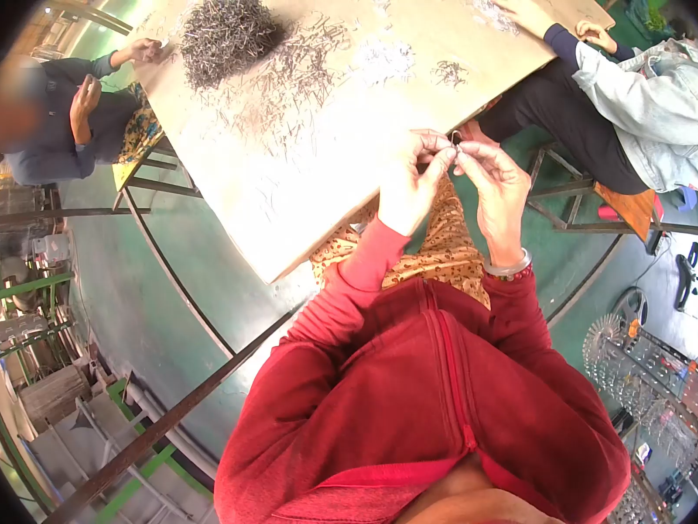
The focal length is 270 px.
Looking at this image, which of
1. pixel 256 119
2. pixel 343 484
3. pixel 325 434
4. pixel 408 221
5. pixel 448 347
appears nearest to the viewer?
pixel 343 484

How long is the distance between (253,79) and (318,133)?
0.199 metres

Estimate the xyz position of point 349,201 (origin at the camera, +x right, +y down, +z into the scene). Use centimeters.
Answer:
(0.1, -9.4, 41.2)

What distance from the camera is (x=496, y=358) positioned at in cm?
21.6

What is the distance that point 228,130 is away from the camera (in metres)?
0.434

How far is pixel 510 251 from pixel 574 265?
4.051 feet

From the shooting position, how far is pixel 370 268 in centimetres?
29.7

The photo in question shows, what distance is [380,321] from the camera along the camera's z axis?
0.373 m

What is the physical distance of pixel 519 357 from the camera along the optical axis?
27.9 cm

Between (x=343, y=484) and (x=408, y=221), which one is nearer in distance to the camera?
(x=343, y=484)

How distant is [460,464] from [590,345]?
851 millimetres

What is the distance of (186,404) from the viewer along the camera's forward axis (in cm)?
52.4

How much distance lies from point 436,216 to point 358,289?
48.8cm

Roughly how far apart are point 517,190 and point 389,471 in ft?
0.898

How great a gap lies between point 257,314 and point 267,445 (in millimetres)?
1238

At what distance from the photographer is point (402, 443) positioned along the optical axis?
0.538 feet

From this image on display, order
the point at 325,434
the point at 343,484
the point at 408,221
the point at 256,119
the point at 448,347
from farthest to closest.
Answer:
1. the point at 256,119
2. the point at 408,221
3. the point at 448,347
4. the point at 325,434
5. the point at 343,484

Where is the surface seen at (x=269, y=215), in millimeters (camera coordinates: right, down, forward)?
(-136, -80, 440)

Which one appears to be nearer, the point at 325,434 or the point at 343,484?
the point at 343,484

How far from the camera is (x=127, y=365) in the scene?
1.683 m

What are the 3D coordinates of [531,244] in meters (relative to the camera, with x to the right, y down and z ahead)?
(0.855, -0.085, 1.045)

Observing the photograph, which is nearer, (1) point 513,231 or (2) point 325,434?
(2) point 325,434

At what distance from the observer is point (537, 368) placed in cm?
24.2
